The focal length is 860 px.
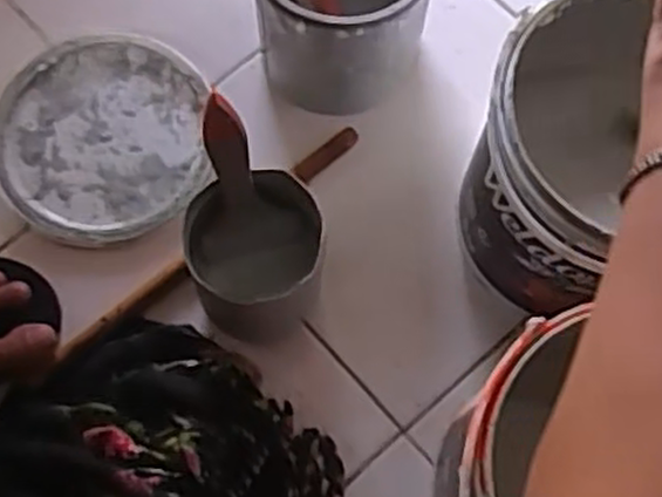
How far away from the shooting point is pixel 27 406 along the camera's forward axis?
585 mm

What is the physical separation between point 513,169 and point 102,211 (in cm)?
31.7

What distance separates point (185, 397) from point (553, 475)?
33.1cm

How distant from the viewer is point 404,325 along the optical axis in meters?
0.63

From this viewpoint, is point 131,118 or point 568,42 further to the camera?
point 131,118

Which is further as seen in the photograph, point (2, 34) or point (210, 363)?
point (2, 34)

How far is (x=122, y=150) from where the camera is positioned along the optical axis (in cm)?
66.4

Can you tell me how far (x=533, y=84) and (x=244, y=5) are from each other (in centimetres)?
25.2

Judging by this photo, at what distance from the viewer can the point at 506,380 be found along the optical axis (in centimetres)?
43.6

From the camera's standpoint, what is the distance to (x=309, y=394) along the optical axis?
2.021 ft

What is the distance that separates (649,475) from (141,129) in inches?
19.92

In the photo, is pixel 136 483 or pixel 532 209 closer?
pixel 532 209

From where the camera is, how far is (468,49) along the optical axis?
0.73m

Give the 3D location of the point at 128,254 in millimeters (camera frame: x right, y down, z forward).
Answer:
(-151, 5, 635)

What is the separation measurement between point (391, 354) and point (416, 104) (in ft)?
0.66

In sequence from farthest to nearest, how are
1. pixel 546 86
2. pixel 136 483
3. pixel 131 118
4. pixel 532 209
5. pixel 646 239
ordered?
1. pixel 131 118
2. pixel 546 86
3. pixel 136 483
4. pixel 532 209
5. pixel 646 239

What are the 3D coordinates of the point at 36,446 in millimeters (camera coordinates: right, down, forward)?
(-193, 129, 555)

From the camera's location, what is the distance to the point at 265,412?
0.58m

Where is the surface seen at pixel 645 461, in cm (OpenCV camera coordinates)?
(9.3, 6.3, 25.9)

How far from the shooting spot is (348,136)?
0.67 meters

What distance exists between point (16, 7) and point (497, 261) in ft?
1.45

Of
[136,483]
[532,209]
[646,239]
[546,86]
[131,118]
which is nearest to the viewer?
[646,239]

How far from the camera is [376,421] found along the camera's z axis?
1.997ft
